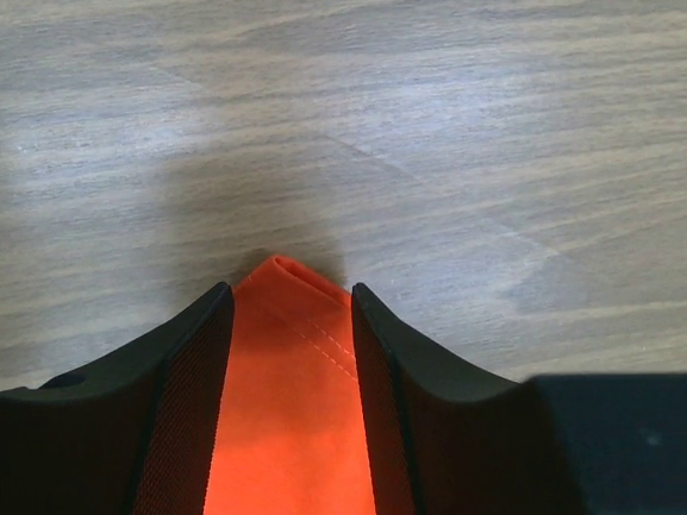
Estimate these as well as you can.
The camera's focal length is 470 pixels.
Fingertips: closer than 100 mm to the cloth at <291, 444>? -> Yes.
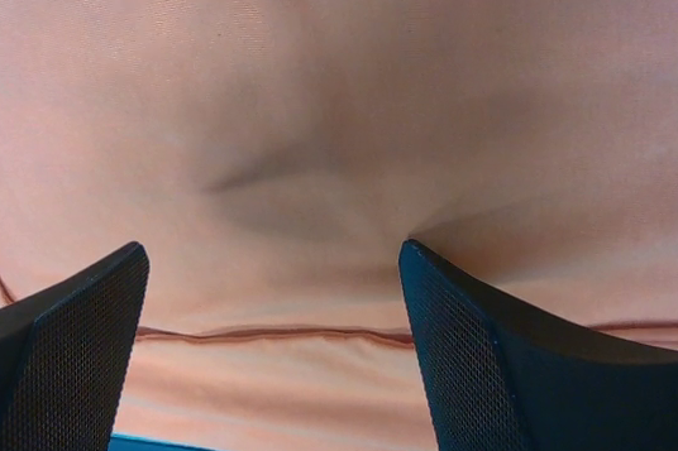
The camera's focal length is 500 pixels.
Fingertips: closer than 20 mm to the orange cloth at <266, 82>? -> No.
